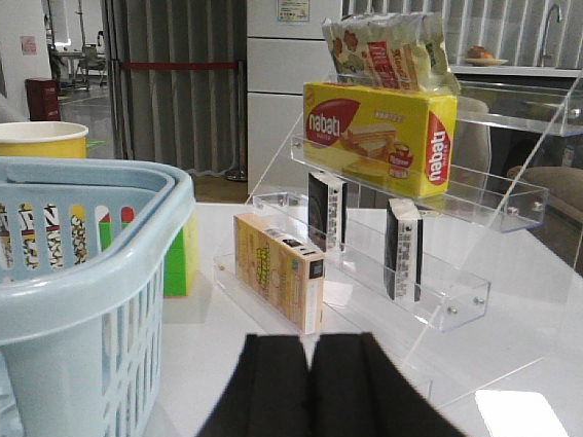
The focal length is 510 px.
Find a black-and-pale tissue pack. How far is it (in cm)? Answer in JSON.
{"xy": [401, 250], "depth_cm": 40.9}
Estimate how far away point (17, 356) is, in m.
0.206
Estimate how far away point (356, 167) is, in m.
0.530
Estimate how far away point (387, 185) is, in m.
0.497
